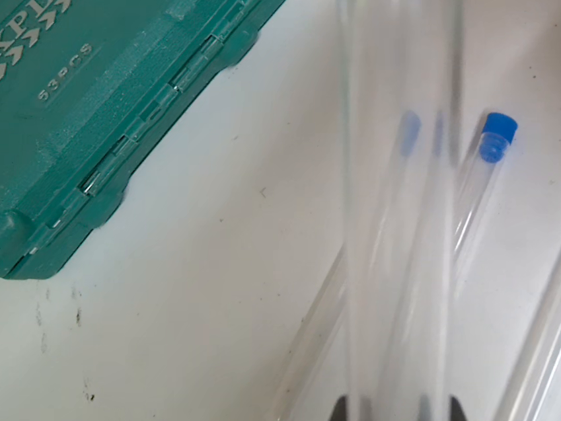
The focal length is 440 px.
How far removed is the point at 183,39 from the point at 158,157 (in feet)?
0.240

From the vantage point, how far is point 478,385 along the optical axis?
0.181 metres

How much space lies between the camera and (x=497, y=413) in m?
0.175

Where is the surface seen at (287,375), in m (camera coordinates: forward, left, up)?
(0.225, -0.006, -0.073)

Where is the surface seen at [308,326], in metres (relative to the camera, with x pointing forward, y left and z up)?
(0.226, -0.016, -0.052)

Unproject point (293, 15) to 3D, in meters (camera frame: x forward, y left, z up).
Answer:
(0.288, -0.009, 0.119)

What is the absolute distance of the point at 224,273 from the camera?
25.7 centimetres

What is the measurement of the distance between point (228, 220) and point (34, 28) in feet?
0.531

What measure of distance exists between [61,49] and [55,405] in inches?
7.15

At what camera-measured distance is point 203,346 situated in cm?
25.1

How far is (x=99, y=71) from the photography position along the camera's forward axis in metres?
0.264

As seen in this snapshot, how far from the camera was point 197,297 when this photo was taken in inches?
10.27

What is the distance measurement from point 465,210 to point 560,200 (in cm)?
4.4

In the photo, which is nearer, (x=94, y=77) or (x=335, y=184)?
(x=335, y=184)

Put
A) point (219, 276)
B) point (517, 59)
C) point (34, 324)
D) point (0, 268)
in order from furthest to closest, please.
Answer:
point (34, 324), point (0, 268), point (219, 276), point (517, 59)

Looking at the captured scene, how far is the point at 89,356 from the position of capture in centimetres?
28.3

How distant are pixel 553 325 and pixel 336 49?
7.31 inches

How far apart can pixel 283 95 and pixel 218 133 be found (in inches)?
1.78

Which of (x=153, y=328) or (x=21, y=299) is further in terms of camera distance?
(x=21, y=299)

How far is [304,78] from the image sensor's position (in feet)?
0.882

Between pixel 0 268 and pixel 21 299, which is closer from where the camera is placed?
pixel 0 268

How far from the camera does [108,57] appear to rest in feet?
0.867

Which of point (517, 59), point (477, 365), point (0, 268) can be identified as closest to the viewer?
point (477, 365)
